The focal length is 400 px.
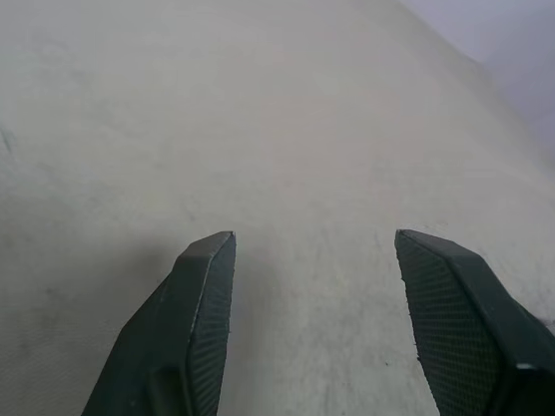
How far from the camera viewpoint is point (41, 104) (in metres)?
0.121

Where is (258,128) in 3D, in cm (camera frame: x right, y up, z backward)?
(-0.9, 3.7, -18.1)

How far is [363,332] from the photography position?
0.148 metres

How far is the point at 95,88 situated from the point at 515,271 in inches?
10.98

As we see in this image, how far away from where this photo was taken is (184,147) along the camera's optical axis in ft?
0.475

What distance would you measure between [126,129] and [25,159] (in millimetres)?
34

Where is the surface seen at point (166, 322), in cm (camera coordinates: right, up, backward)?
(-1.9, -2.0, -6.7)

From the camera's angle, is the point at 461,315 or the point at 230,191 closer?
the point at 461,315

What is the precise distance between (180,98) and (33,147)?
62 mm

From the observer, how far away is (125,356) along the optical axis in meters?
0.063

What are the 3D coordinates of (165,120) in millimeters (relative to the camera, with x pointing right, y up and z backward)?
(-42, 33, -146)

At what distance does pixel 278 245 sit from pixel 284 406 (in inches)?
2.14

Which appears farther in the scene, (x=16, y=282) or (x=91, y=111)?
(x=91, y=111)

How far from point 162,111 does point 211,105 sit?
0.087 feet

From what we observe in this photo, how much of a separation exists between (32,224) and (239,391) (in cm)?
7.0

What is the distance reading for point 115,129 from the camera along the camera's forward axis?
13.1 cm

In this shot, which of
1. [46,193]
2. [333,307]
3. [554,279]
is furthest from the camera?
[554,279]

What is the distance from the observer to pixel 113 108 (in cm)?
13.5

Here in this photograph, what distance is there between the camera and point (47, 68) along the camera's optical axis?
5.09 inches

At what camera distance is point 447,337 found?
0.246 ft

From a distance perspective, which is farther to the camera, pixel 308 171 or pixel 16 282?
pixel 308 171

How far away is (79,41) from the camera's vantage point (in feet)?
0.470

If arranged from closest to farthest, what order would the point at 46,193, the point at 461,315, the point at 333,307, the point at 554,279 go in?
the point at 461,315
the point at 46,193
the point at 333,307
the point at 554,279
